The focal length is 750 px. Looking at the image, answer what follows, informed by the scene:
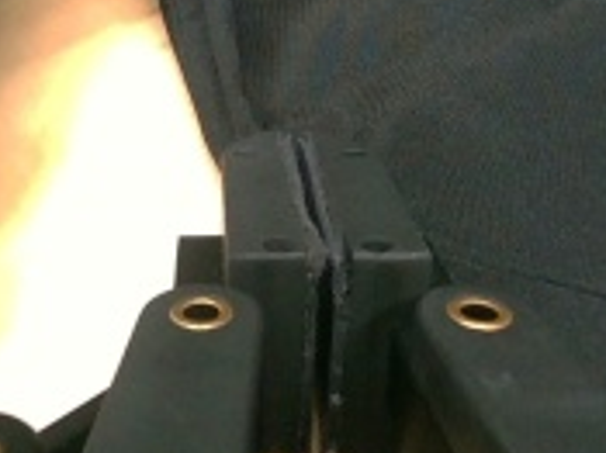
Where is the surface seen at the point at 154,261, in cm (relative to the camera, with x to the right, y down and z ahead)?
(-2.3, 0.5, 11.6)

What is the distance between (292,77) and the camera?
0.124 meters

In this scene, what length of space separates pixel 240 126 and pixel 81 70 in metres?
0.034

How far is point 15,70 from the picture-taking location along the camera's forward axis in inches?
5.07

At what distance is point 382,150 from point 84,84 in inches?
2.09

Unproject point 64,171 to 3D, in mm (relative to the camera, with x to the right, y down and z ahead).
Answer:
(-40, -9, 121)

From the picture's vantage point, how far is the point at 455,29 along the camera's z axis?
12.8cm

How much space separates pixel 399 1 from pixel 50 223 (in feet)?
0.231

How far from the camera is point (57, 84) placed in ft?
0.419

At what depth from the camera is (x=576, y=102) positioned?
0.122 m

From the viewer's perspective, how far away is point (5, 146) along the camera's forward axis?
0.123m

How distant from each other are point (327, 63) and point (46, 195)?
0.051m

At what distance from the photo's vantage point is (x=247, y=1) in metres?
0.130

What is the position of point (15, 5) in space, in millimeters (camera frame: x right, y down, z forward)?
(-54, -42, 135)

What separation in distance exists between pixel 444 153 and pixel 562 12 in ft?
0.122

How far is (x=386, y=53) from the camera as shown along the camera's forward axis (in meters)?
0.126

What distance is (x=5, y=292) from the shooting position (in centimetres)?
11.3
